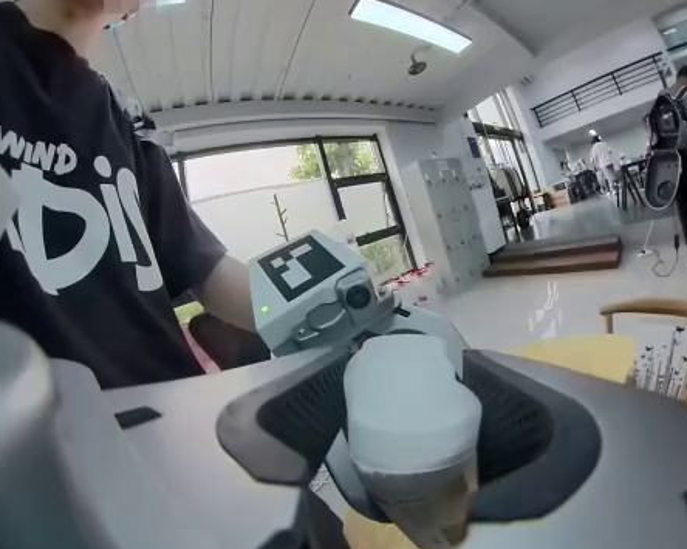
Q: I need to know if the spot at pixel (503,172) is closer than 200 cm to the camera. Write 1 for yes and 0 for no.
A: 0
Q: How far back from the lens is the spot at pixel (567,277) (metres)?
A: 1.821 m
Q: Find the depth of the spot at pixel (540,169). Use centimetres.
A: 318.5 cm
